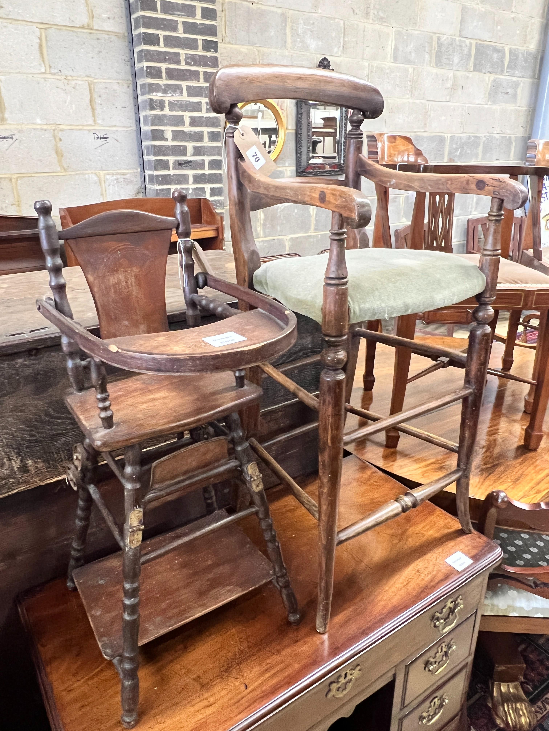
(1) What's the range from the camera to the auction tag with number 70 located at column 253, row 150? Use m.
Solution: 1.18
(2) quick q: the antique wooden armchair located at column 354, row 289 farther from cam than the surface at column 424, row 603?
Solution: No.
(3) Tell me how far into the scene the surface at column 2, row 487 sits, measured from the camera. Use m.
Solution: 1.19
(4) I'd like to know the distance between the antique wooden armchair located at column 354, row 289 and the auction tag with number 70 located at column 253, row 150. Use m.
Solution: 0.31
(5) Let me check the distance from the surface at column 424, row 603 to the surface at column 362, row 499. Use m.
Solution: 0.32
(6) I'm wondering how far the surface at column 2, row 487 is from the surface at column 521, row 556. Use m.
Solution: 1.18
